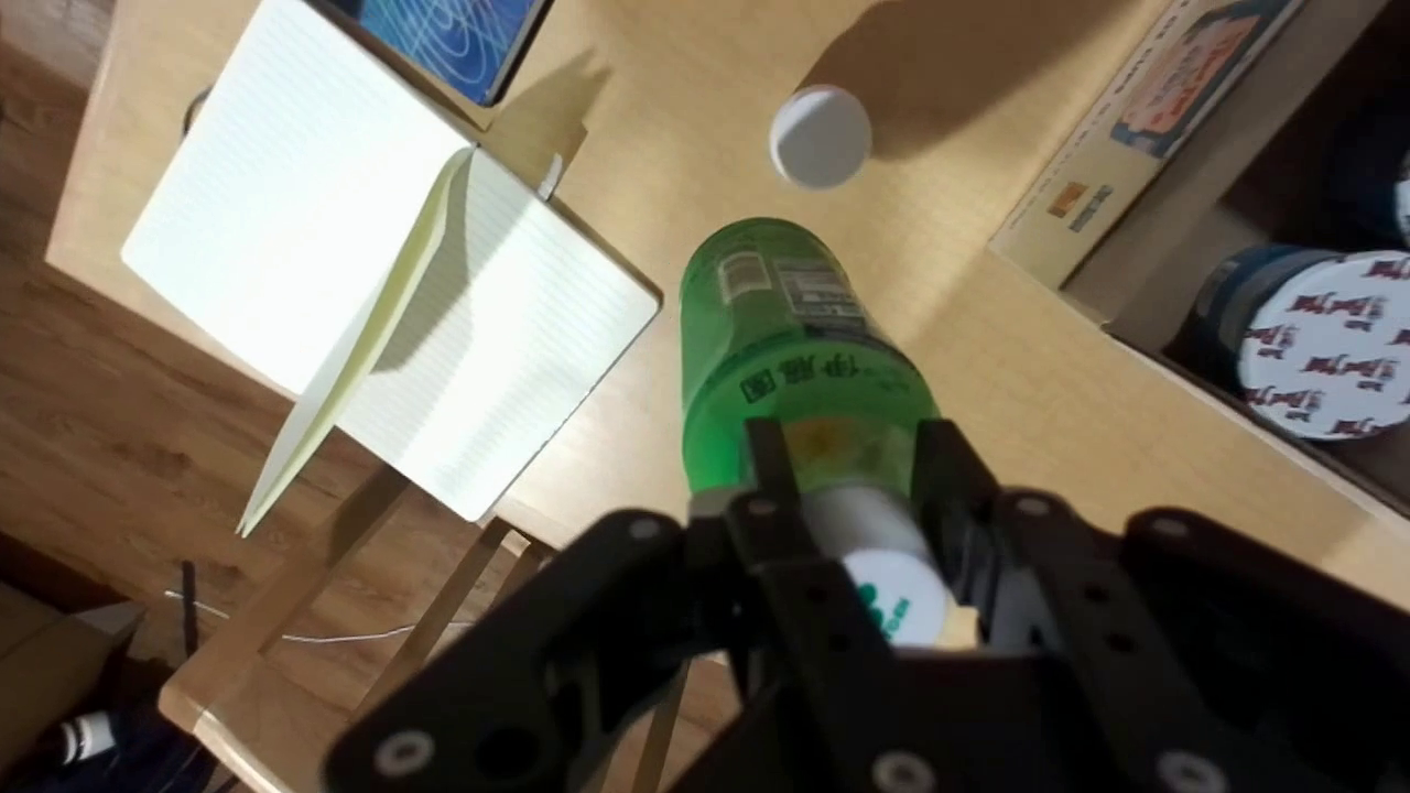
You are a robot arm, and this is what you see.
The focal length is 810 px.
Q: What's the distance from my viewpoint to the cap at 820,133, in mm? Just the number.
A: 374
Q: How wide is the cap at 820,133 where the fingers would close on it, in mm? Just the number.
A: 47
